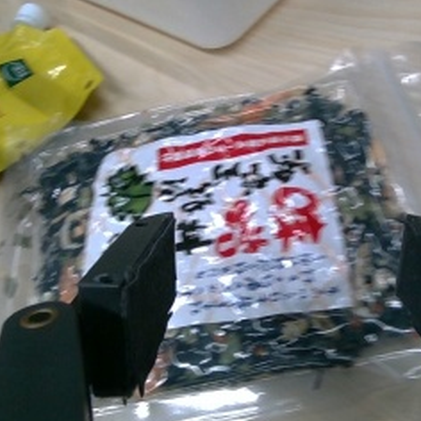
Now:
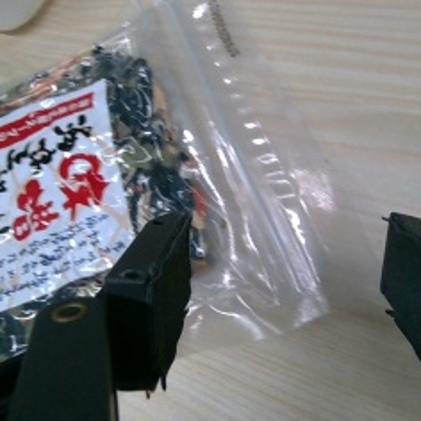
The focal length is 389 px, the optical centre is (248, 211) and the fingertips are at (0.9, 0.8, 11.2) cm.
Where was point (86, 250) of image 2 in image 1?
[298, 286]
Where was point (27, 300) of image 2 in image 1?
[228, 320]
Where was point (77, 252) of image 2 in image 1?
[288, 285]
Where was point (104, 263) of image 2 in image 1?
[317, 303]
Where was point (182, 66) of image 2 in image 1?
[399, 128]
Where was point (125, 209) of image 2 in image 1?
[344, 255]
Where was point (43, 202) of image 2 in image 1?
[253, 225]
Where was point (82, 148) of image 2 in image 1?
[299, 183]
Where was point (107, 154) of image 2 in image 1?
[325, 195]
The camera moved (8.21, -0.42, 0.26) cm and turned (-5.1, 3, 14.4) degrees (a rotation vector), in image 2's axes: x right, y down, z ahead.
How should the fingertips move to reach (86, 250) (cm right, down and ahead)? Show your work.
Same point in image 1: (298, 286)
Lens distortion: small
Without the rotation = (298, 286) rotated by (5.1, -3, -14.4) degrees = (290, 239)
Shift in x = 290 - 86 = 204 px
Pixels from centre = 290 - 248 = 42 px
Depth = (focal length · move right - pixels from centre · move ahead) / shift = (389 · 8.21 - 42 · 0.26) / 204 = (3193.69 - 10.92) / 204 = 3182.77 / 204 = 15.6 cm
Right of the camera = (x - centre x) · depth / focal length = (86 - 248) · 15.6 / 389 = -6.5 cm
Down from the camera = (y - centre y) · depth / focal length = (250 - 211) · 15.6 / 389 = 1.6 cm
From the fingertips = (right, down, depth) - fingertips = (-6.5, 1.6, 15.6) - (0.9, 0.8, 11.2) = (-7.4, 0.8, 4.4) cm
Would closing now pinch that exact spot? no
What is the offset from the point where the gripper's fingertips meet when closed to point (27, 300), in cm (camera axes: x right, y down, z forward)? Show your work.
Same point in image 1: (228, 320)
Lens distortion: small
Without the rotation = (228, 320) rotated by (5.1, -3, -14.4) degrees = (231, 288)
Shift in x = 231 - 27 = 204 px
Pixels from centre = 231 - 248 = -17 px
Depth = (focal length · move right - pixels from centre · move ahead) / shift = (389 · 8.21 - (-17) · 0.26) / 204 = (3193.69 - (-4.42)) / 204 = 3198.11 / 204 = 15.7 cm
Right of the camera = (x - centre x) · depth / focal length = (27 - 248) · 15.7 / 389 = -8.9 cm
Down from the camera = (y - centre y) · depth / focal length = (300 - 211) · 15.7 / 389 = 3.6 cm
From the fingertips = (right, down, depth) - fingertips = (-8.9, 3.6, 15.7) - (0.9, 0.8, 11.2) = (-9.8, 2.8, 4.5) cm
Would closing now pinch that exact spot? no
